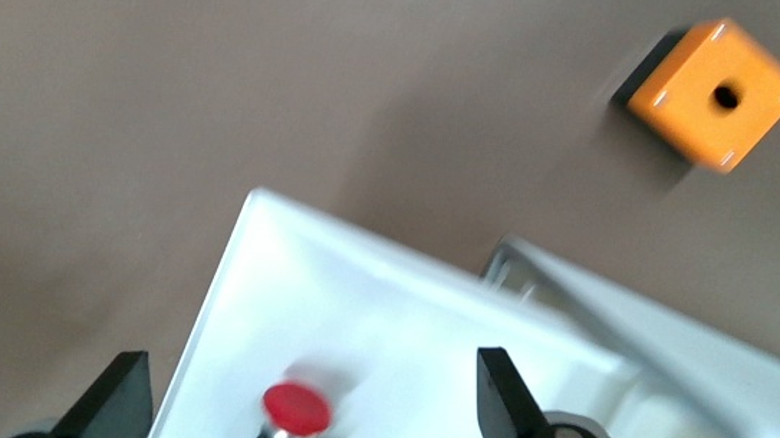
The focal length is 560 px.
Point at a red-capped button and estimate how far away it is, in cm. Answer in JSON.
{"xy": [296, 409], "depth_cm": 28.8}
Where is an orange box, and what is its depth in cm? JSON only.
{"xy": [708, 89], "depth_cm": 37.8}
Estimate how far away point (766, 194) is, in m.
0.45
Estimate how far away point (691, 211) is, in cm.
45.4
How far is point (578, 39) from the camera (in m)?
0.44
